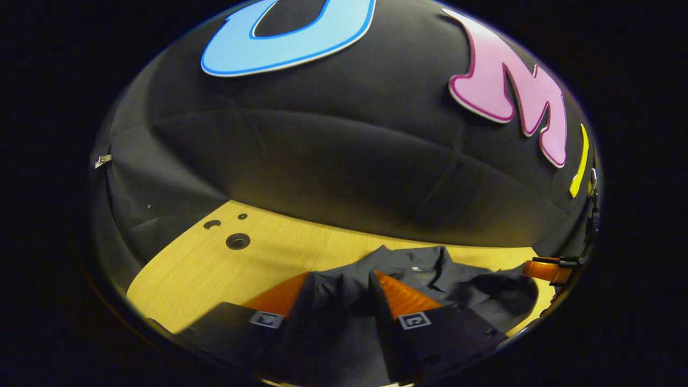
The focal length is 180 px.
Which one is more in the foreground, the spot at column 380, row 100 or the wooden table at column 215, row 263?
The spot at column 380, row 100.
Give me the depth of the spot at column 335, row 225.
36.5 centimeters.
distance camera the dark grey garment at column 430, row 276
26.1 centimeters.
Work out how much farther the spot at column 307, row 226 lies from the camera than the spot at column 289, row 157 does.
12.0 centimeters.
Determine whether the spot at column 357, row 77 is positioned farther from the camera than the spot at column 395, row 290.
Yes.
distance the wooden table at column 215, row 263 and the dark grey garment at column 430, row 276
39.5 centimeters.
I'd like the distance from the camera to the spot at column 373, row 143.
21.7 centimeters.
